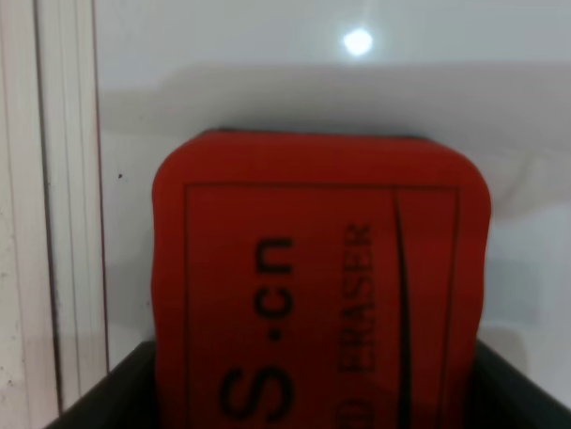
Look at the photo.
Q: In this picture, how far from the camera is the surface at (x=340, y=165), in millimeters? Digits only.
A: 87
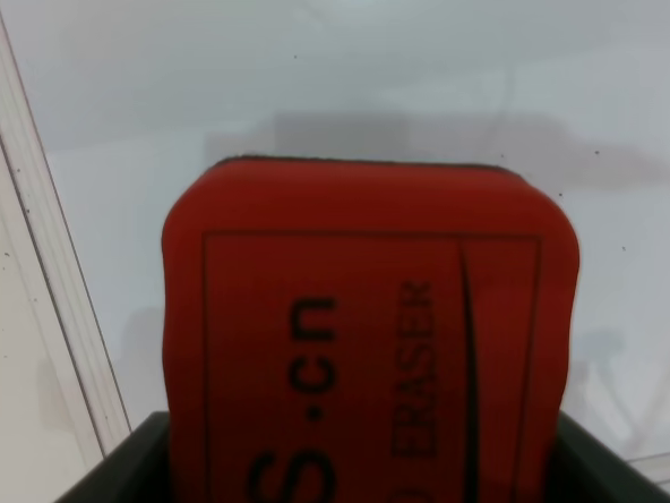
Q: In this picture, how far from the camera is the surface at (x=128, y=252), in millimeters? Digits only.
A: 206
